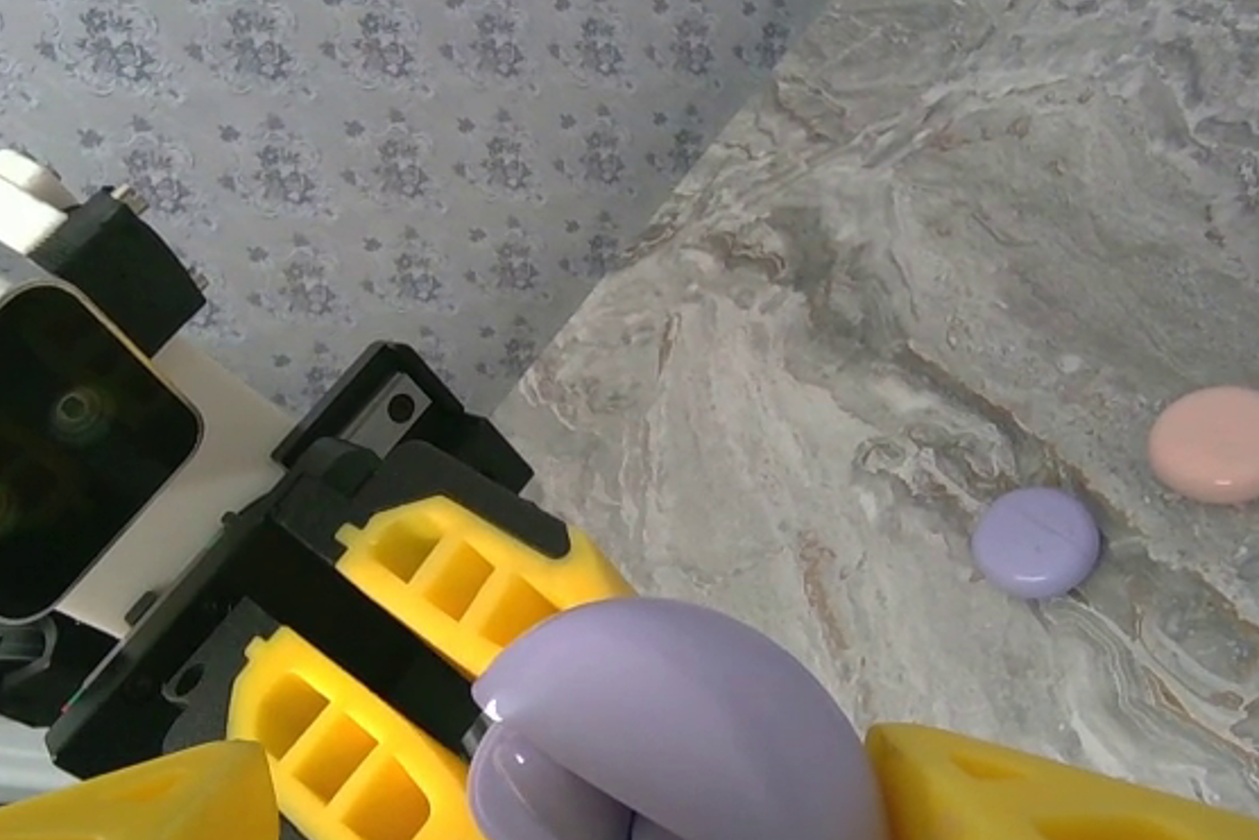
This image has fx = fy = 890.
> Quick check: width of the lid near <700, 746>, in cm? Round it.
2 centimeters.
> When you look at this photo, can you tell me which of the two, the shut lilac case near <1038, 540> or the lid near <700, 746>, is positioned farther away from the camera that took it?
The shut lilac case.
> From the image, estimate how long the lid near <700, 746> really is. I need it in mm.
39 millimeters.
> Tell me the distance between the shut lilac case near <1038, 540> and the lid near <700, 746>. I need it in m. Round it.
0.35 meters.
